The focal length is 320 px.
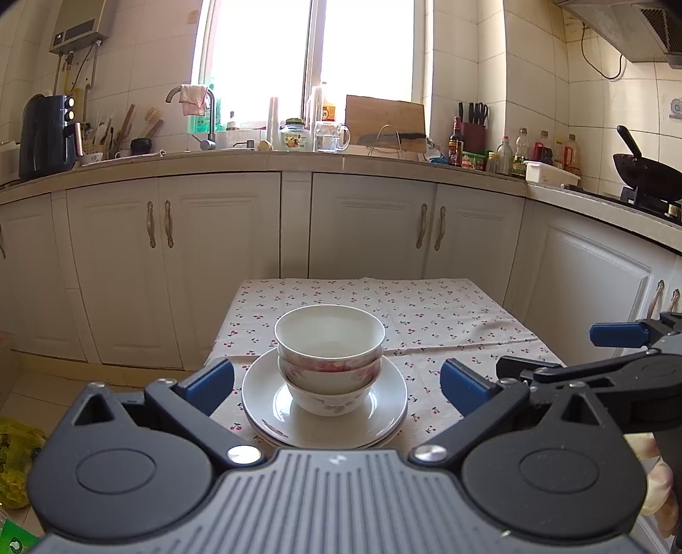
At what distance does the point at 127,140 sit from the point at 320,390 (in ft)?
4.705

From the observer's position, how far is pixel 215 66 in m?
1.128

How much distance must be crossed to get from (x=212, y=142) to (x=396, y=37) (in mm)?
1028

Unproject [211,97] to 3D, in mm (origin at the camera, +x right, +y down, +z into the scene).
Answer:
(-493, -739, 1011)

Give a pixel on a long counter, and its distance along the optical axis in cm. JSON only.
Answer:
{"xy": [299, 160], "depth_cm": 79.0}

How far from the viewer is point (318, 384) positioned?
0.281 meters

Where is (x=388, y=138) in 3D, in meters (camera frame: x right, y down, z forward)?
(0.210, -0.612, 1.201)

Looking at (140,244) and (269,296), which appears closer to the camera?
(269,296)

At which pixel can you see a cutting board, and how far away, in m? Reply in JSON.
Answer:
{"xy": [384, 122], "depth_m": 1.201}

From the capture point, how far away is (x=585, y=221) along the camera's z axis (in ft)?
2.297

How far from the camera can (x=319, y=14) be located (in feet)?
3.565

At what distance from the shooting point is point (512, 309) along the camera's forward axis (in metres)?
1.079

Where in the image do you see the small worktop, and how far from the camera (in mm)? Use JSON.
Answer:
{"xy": [239, 315], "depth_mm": 554}

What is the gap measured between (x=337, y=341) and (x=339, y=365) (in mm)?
78

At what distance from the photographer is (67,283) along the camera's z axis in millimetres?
836

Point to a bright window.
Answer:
[311,56]

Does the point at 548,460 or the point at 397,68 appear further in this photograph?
the point at 397,68

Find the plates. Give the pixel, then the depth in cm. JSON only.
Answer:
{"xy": [384, 409], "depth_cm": 32.4}

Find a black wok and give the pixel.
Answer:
(646,171)

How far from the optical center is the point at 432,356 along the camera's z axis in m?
0.468

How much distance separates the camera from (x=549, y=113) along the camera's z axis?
107.6 centimetres

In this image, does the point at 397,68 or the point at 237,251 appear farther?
the point at 397,68

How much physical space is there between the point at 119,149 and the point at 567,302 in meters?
1.835
